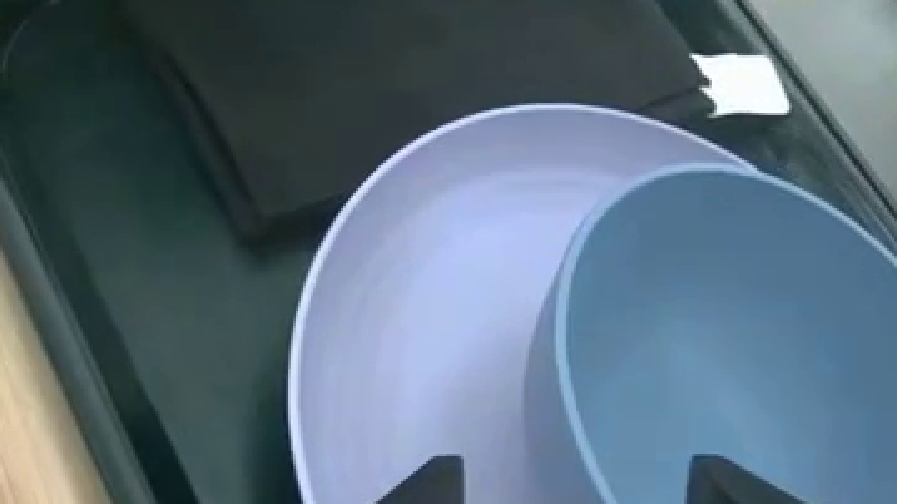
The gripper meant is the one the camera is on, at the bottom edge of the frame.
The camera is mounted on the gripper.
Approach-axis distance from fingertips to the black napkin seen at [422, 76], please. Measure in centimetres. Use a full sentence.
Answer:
The forward offset of the black napkin seen at [422, 76] from the gripper's fingertips along the tool axis is 26.2 centimeters.
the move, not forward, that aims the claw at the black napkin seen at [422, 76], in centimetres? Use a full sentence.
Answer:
In the plane at right angles to the fingers, the tool must move to align with the black napkin seen at [422, 76] by 4.3 centimeters left and 4.3 centimeters up.
